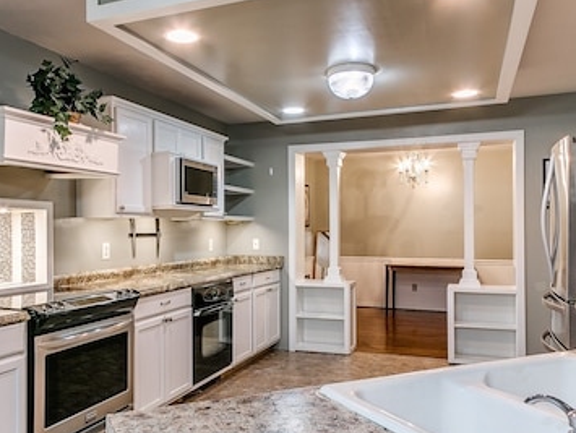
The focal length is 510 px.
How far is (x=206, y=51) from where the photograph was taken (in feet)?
9.64

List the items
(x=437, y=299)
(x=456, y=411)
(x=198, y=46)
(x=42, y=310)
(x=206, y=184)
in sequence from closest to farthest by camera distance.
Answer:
(x=456, y=411)
(x=42, y=310)
(x=198, y=46)
(x=206, y=184)
(x=437, y=299)

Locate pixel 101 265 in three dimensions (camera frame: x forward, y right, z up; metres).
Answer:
(3.68, -1.36, -0.35)

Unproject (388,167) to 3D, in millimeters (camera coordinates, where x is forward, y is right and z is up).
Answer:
(8372, 1612, 784)

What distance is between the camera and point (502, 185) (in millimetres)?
7754

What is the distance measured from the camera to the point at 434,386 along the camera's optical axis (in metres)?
1.35

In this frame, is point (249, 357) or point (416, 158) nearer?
point (249, 357)

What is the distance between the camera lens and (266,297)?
509 cm

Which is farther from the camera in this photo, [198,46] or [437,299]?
[437,299]

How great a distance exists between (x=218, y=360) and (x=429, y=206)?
5.12 meters

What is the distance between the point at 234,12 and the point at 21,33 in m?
1.49

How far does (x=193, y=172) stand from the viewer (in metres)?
3.99

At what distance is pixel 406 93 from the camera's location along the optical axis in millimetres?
4025

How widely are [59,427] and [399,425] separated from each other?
2077 mm

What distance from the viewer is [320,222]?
846 centimetres

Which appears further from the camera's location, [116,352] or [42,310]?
[116,352]

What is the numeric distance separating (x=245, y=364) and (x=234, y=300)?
2.55 ft

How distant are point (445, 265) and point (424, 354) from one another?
2332mm

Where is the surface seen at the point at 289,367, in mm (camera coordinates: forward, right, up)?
(4790, 9, -1405)

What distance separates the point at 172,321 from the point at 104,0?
2092 mm

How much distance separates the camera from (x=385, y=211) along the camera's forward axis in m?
8.40

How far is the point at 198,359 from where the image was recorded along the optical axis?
380 cm

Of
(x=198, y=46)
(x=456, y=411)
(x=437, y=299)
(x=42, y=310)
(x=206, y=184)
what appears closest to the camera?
(x=456, y=411)
